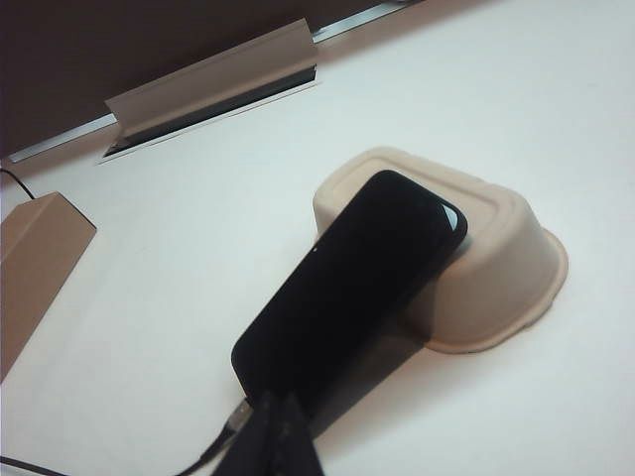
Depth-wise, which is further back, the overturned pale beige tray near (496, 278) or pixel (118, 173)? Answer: pixel (118, 173)
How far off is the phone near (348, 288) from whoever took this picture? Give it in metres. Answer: 0.263
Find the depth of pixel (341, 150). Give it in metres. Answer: 0.478
